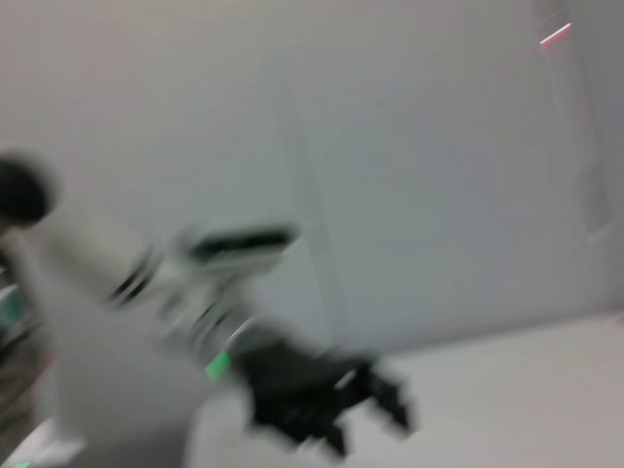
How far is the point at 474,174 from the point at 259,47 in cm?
34.2

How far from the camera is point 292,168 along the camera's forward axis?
0.807 m

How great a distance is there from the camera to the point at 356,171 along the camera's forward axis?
817 millimetres

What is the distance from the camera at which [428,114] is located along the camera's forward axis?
81.7 centimetres

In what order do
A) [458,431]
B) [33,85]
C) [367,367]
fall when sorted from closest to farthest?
1. [367,367]
2. [458,431]
3. [33,85]

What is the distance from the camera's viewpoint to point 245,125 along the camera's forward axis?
791mm

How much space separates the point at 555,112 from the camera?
0.836 m

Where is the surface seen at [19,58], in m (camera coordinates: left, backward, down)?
(0.376, -0.748, -0.223)

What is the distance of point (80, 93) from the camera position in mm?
763

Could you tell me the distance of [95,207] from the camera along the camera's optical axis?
0.788 meters

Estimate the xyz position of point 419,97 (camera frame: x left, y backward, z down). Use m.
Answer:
(-0.139, -0.812, -0.189)

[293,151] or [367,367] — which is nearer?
[367,367]

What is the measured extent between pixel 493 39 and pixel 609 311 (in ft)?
1.430

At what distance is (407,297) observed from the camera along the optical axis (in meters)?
0.855

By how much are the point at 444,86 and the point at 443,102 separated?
22 millimetres

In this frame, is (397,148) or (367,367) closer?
(367,367)

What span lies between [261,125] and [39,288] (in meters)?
0.364

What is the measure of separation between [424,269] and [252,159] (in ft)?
0.956

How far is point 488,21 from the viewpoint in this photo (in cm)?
80.8

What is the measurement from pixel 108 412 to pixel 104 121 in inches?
15.61

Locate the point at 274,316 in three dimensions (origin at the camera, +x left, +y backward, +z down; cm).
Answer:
(6.3, -84.0, 11.5)

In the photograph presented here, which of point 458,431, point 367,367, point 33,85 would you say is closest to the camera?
point 367,367

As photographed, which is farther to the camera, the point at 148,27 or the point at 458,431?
the point at 148,27
